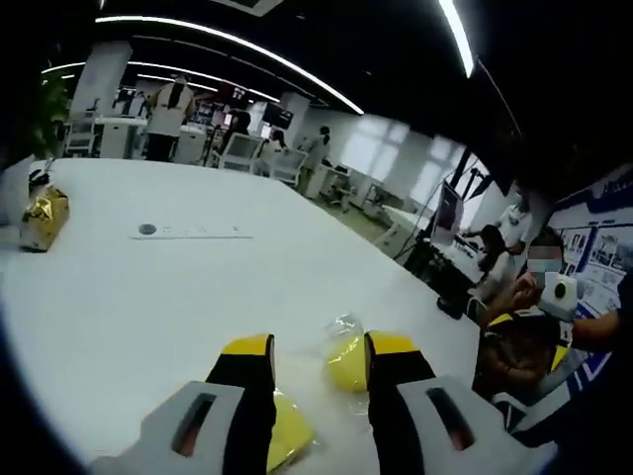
which nearer the spot at (479, 171) vs the spot at (477, 203) = the spot at (479, 171)
camera range gap the spot at (479, 215) over the spot at (286, 372) = 3.18 m
the spot at (325, 210) camera range = 4.15 m
camera depth of the spot at (346, 163) = 5.22 m
lens-to-spot at (321, 416) distance = 0.17 m
